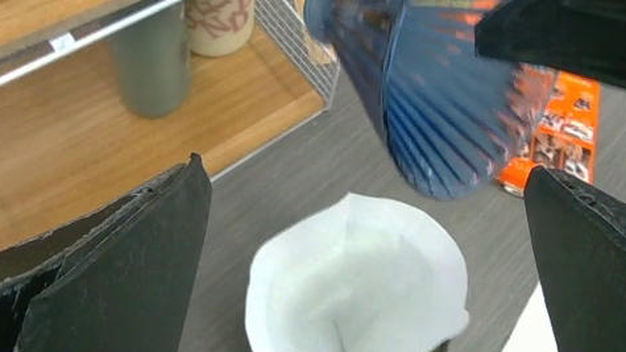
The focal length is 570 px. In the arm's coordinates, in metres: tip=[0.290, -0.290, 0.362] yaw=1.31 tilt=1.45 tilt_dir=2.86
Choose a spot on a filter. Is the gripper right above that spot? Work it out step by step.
Filter: at (351, 297)
Where the gripper would land: (303, 319)
Gap right in the picture ≈ 0.032 m
Gap up in the picture ≈ 0.025 m
Picture right, in the arm's axes = (cos(yaw), sin(yaw)) = (cos(1.31), sin(1.31)) = (0.258, 0.966)
Picture up, in the arm's axes = (-sin(yaw), cos(yaw)) = (-0.966, 0.258)
Move = gap right × picture right + gap up × picture up = 0.032 × (0.258, 0.966) + 0.025 × (-0.966, 0.258) = (-0.016, 0.037) m
New position = tip + move = (0.290, -0.290) + (-0.016, 0.037) = (0.274, -0.253) m
Distance to move = √((-0.016)² + 0.037²) = 0.040 m
Lined up (within 0.02 m)? 0.040 ≥ 0.02, so no
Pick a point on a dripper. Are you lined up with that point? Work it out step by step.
Dripper: at (443, 53)
Where the gripper would land: (303, 319)
Gap right in the picture ≈ 0.032 m
Gap up in the picture ≈ 0.066 m
Picture right, in the arm's axes = (cos(yaw), sin(yaw)) = (cos(1.31), sin(1.31)) = (0.258, 0.966)
Picture up, in the arm's axes = (-sin(yaw), cos(yaw)) = (-0.966, 0.258)
Move = gap right × picture right + gap up × picture up = 0.032 × (0.258, 0.966) + 0.066 × (-0.966, 0.258) = (-0.056, 0.048) m
New position = tip + move = (0.290, -0.290) + (-0.056, 0.048) = (0.234, -0.242) m
Distance to move = √((-0.056)² + 0.048²) = 0.074 m
Lined up (within 0.02 m)? 0.074 ≥ 0.02, so no
